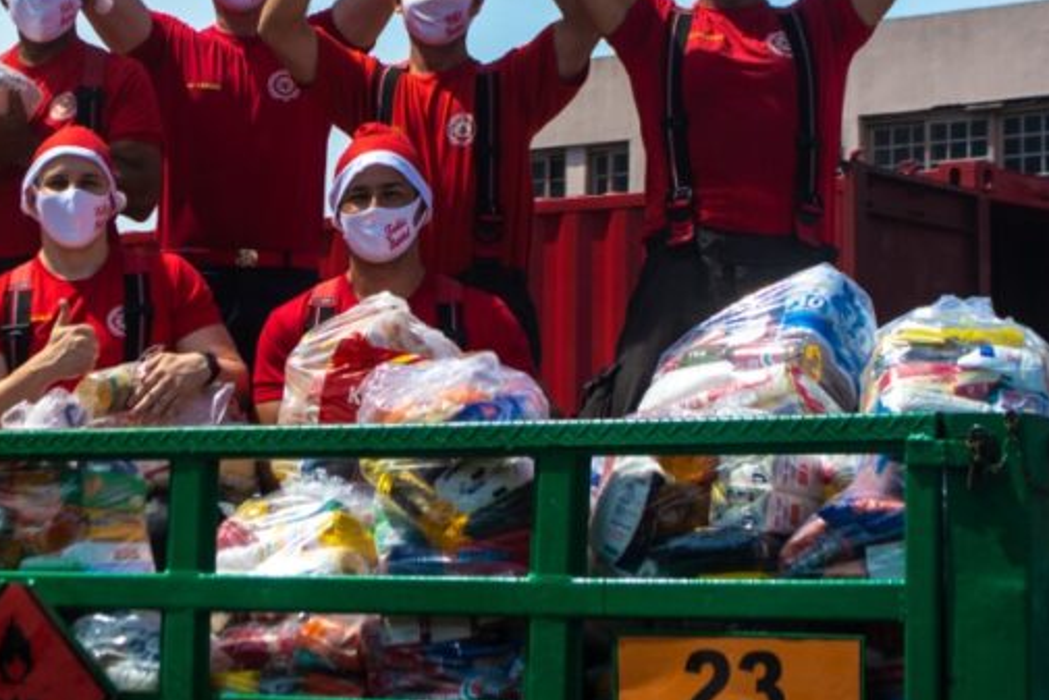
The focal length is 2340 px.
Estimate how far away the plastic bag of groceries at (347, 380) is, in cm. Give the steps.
Opposite edges: (282, 424), (436, 328)
Real span ≈ 34.9 cm
Span in the image = √((436 − 282)² + (424 − 328)²) = 181 px
Depth = focal length × real span / span in the image = 2340 × 34.9 / 181 = 451.2 cm
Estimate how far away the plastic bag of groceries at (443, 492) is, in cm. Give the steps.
Opposite edges: (460, 354), (460, 575)
Real span ≈ 31.7 cm
Span in the image = 575 − 354 = 221 px
Depth = focal length × real span / span in the image = 2340 × 31.7 / 221 = 335.6 cm
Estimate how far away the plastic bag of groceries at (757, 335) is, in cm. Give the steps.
Opposite edges: (661, 358), (871, 355)
Real span ≈ 33.4 cm
Span in the image = √((871 − 661)² + (358 − 355)²) = 210 px
Depth = focal length × real span / span in the image = 2340 × 33.4 / 210 = 372.2 cm
